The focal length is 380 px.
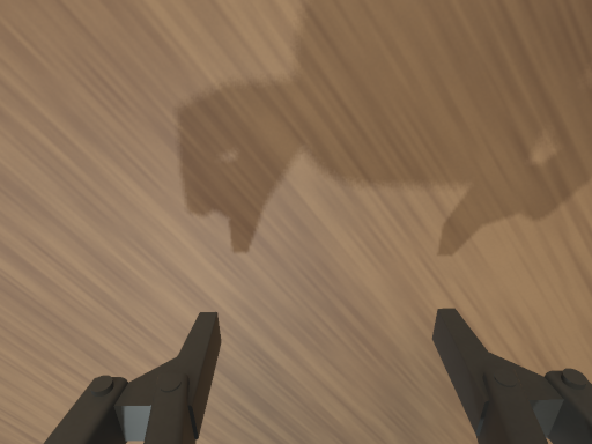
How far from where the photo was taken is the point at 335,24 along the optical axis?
3.81 inches

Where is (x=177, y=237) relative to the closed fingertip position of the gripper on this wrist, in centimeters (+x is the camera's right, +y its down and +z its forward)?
(-4.8, -2.5, 1.5)

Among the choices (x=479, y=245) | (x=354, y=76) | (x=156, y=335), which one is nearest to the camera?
(x=354, y=76)

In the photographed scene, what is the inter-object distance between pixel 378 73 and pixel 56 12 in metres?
0.08

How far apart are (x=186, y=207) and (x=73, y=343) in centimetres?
8.1

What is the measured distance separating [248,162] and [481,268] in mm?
86

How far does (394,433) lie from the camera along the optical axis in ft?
0.57

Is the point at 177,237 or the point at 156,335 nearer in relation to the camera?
the point at 177,237

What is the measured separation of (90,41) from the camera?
0.10m

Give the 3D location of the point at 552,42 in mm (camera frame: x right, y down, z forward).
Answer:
(65, -46, 97)

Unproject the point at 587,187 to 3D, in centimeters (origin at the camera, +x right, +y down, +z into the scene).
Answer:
(8.8, -1.0, 11.6)

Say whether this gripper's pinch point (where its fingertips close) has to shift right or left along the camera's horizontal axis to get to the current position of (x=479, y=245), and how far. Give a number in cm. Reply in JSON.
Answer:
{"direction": "right", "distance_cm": 5.1}

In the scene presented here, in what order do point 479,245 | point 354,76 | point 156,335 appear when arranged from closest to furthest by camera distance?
point 354,76 < point 479,245 < point 156,335

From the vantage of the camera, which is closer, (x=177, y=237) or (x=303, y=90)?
(x=303, y=90)

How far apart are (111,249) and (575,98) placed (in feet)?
0.48

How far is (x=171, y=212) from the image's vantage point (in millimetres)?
123

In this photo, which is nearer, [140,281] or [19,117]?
[19,117]

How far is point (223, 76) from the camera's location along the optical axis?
10.3 cm

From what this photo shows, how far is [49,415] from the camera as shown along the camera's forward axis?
0.570 ft

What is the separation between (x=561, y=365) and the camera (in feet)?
0.50

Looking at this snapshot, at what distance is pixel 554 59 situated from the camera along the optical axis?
99mm

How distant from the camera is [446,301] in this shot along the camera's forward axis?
0.14m

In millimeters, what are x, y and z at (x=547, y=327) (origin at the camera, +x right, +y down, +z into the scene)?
(93, 39, 142)

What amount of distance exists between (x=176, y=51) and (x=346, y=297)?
0.10 meters

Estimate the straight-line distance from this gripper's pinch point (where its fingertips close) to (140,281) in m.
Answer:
0.07

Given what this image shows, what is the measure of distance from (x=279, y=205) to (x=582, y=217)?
0.10 m
